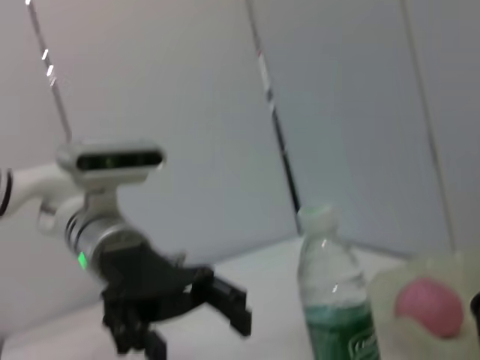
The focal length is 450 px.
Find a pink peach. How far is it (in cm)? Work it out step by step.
Pixel: (427, 304)
Edge pixels: (422, 324), (444, 284)
Size in the image = sqrt((444 - 422)^2 + (324 - 284)^2) = 46 px
True size: about 4.7 cm
Distance from the camera = focal length * true size / size in the image = 450 * 4.7 / 46 = 46.0 cm
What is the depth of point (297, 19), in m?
0.80
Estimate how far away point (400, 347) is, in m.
0.47
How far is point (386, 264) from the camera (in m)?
0.71
